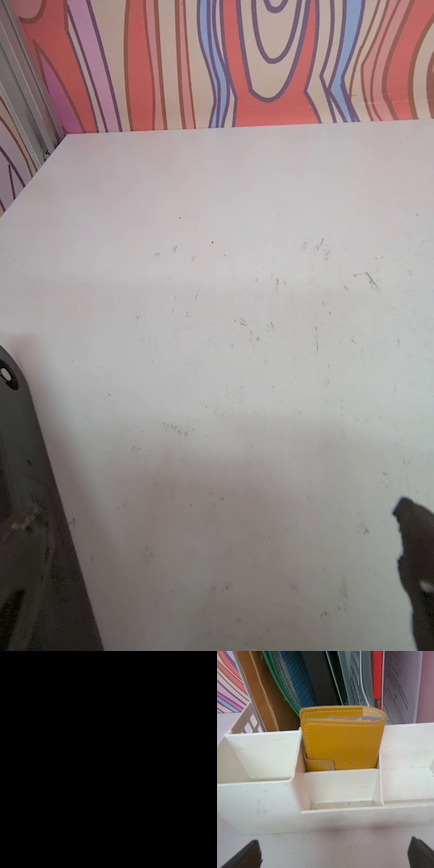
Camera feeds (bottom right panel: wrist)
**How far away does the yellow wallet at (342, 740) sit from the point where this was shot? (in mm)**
140 mm.

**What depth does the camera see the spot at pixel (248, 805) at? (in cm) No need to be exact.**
14 cm.

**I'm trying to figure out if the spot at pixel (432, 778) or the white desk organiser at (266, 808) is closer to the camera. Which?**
The white desk organiser at (266, 808).

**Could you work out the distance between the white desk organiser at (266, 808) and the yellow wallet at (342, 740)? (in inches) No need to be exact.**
4 in.

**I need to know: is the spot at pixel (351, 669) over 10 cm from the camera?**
Yes.

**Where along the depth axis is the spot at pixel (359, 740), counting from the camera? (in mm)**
138 mm.

